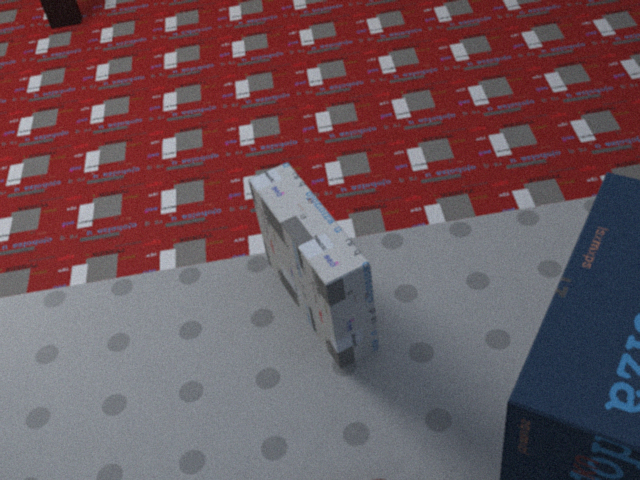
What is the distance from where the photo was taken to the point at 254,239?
1767mm

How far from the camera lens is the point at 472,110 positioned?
6.505 ft

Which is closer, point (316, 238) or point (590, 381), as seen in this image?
point (590, 381)

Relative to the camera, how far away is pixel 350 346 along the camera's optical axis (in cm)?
42.4

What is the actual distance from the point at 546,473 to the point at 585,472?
1.4 cm

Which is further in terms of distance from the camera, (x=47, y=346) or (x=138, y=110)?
(x=138, y=110)

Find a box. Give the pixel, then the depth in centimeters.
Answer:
(317, 264), 39.1 centimeters

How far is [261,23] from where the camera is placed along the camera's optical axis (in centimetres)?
237.3

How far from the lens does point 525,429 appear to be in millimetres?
224

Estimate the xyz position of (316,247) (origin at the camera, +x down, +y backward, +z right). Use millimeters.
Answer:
(4, -398, -2)

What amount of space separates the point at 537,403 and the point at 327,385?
22.0 centimetres

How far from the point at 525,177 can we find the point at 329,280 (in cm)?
149.8

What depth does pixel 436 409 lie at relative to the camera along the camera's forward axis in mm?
410

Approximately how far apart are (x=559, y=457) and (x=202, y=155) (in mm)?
1817

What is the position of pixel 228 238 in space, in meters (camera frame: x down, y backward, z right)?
(-0.003, -1.778, -0.203)

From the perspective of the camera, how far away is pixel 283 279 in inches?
18.53

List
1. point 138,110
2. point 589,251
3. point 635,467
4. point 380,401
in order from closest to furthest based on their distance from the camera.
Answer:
point 635,467, point 589,251, point 380,401, point 138,110

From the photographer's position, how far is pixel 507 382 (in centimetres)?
41.6
